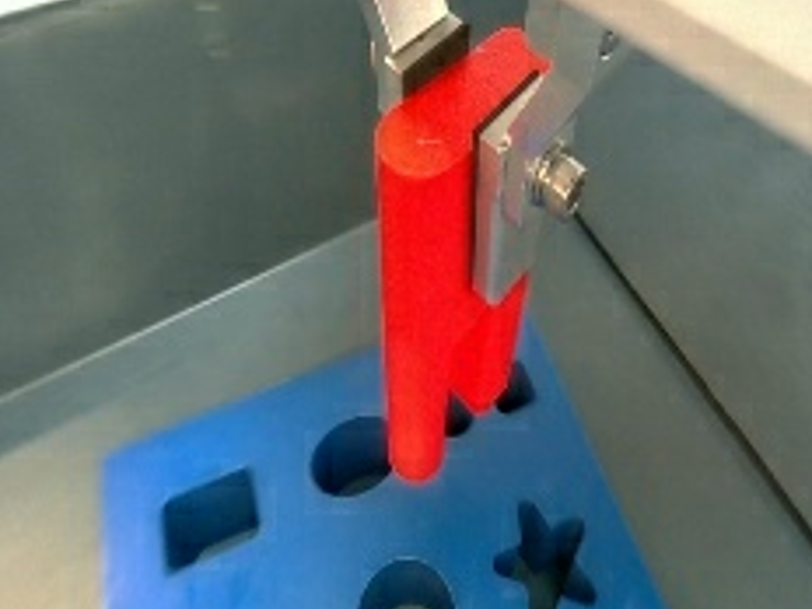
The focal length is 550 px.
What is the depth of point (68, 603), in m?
0.28
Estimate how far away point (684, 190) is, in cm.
35.4
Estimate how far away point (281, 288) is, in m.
0.38
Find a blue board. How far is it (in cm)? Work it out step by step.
Pixel: (257, 551)
Opposite edges: (106, 561), (638, 561)
Apparent size = 638 - 106 = 532 px
True size ≈ 23.9 cm
Distance from the camera = focal length × true size / apparent size = 550 × 23.9 / 532 = 24.7 cm
